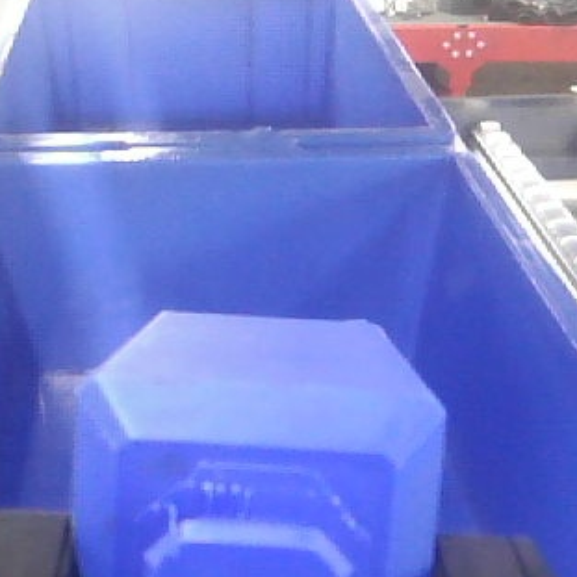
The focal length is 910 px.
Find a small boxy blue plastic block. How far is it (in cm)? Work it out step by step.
Pixel: (256, 487)
Endpoints: (74, 509), (435, 527)
Span in the image = sqrt((435 - 74)**2 + (527 - 509)**2) = 361 px
Physical span ~ 4.1 cm
Depth = focal length * physical span / span in the image = 910 * 4.1 / 361 = 10.3 cm
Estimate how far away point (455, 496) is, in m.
0.572
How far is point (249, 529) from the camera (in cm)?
9.7
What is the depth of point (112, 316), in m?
0.662
